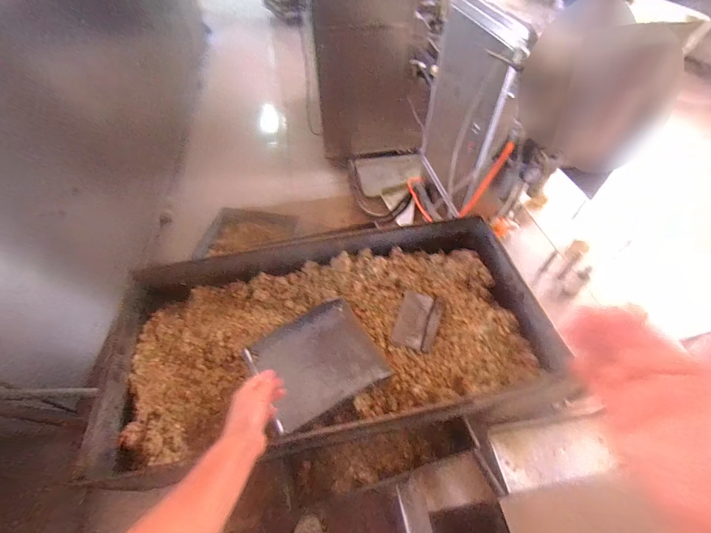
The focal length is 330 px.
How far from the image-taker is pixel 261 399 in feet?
1.671

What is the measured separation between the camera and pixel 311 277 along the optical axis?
87.2cm

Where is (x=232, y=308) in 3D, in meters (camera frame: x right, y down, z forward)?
(-0.317, 0.108, 0.848)

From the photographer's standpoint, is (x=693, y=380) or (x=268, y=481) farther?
(x=268, y=481)

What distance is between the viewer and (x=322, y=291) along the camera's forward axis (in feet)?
2.805

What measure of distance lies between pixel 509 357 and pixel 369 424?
0.377 metres

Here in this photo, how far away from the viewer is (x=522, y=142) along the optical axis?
889 millimetres

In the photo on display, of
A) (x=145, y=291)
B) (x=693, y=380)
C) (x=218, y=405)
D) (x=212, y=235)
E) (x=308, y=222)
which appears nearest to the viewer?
(x=693, y=380)

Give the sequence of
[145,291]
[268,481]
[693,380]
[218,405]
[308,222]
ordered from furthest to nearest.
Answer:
[308,222] > [268,481] > [145,291] > [218,405] > [693,380]

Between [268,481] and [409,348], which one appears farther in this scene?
[268,481]

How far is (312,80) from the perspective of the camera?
2447 millimetres

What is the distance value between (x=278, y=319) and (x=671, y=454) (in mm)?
741

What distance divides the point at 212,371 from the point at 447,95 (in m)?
1.129

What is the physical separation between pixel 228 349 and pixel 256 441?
0.345m

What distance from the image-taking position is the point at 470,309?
0.797 metres

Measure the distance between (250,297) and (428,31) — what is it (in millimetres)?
2103

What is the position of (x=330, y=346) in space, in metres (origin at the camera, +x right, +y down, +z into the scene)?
(-0.060, 0.188, 0.770)

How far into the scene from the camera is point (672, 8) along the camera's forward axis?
2.530 ft

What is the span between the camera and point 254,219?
177.1cm

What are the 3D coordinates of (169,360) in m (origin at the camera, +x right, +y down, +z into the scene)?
(-0.426, 0.216, 0.754)

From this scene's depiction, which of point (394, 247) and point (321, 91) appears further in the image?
point (321, 91)

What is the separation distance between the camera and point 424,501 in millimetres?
1279

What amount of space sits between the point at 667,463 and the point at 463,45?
43.64 inches
